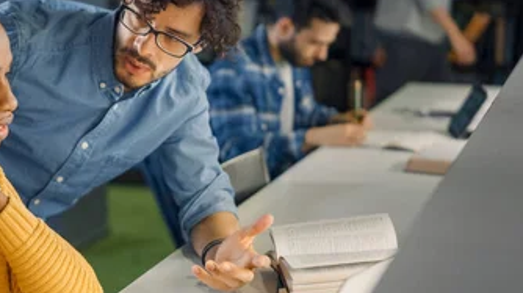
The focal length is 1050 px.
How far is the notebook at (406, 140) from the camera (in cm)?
335.2
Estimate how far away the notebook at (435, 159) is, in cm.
293.2
